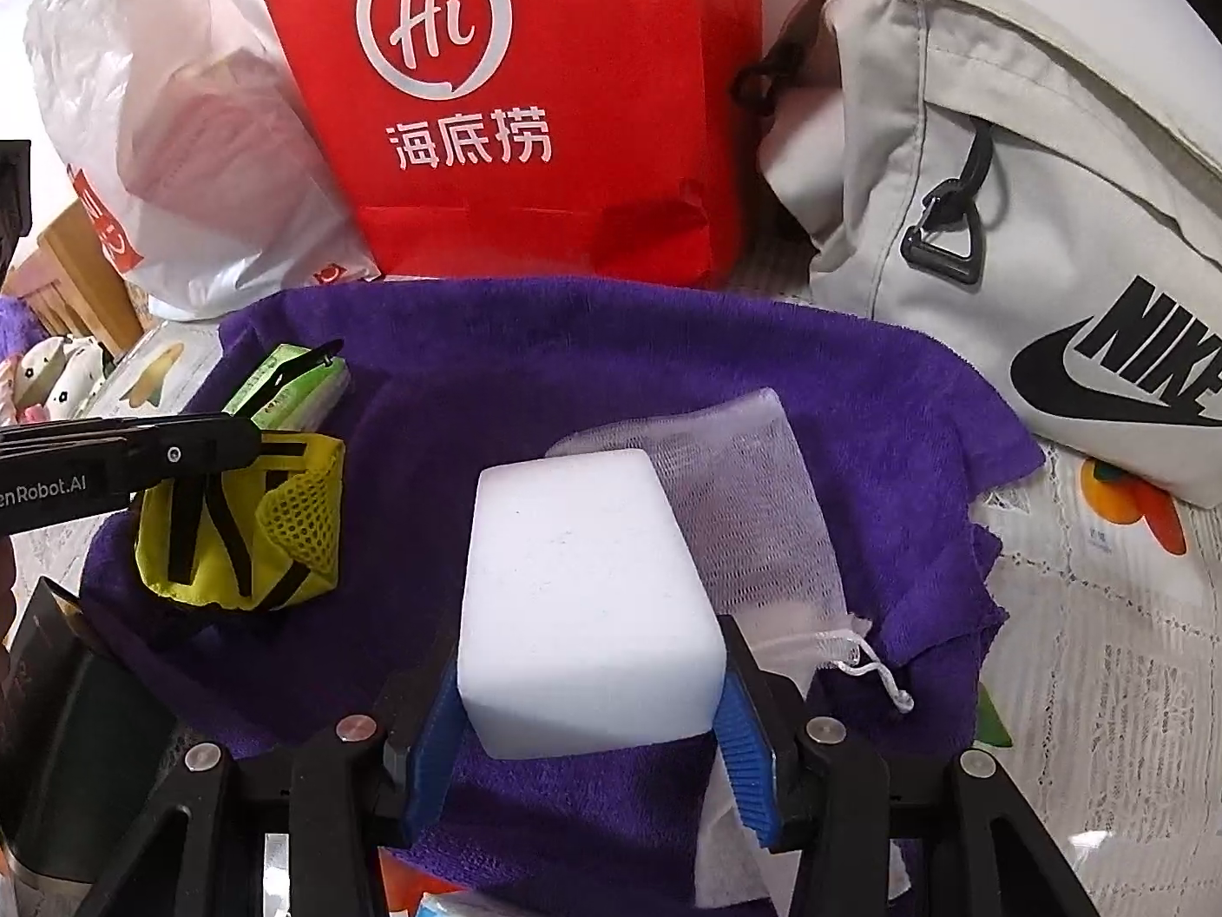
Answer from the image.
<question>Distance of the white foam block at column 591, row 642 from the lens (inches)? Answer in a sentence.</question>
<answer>Along the camera's viewing axis, the white foam block at column 591, row 642 is 3.7 in out.</answer>
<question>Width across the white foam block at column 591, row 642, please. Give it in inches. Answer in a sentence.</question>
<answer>The white foam block at column 591, row 642 is approximately 1.9 in in width.</answer>
